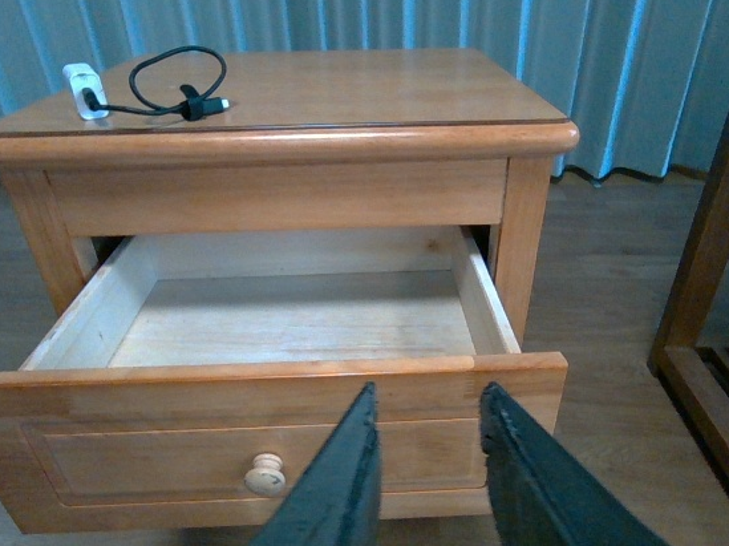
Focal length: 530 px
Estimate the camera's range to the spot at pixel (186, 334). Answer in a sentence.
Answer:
The spot at pixel (186, 334) sits 51.2 cm from the camera.
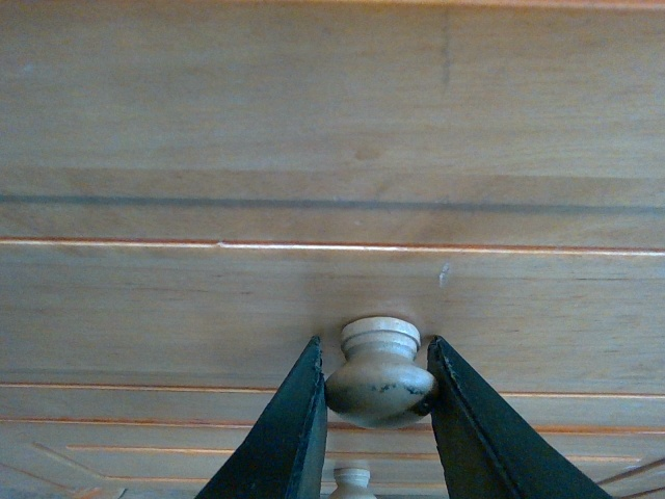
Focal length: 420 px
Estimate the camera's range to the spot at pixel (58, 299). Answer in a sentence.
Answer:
The spot at pixel (58, 299) sits 8.6 cm from the camera.
